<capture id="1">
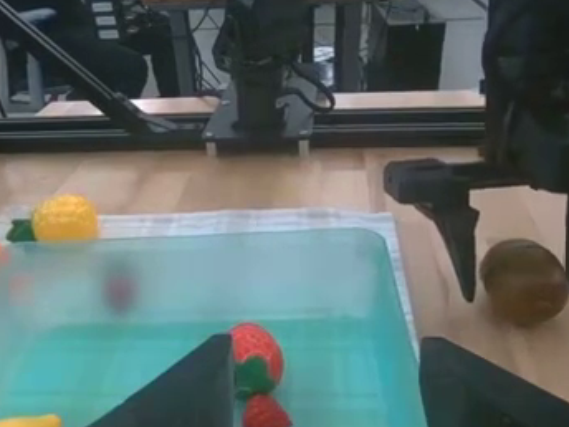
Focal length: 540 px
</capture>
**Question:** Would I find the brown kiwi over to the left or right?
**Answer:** Right.

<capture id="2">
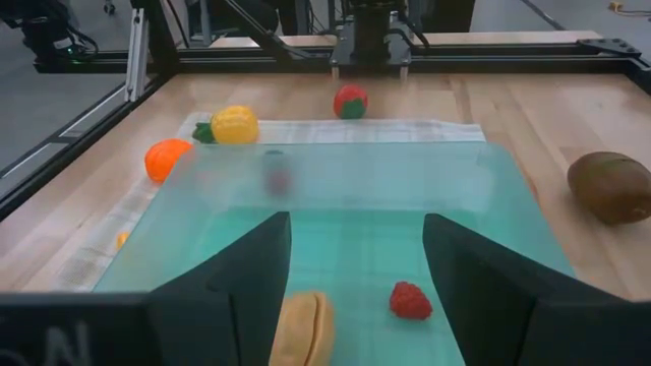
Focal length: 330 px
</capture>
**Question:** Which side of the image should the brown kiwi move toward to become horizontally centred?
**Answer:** Left.

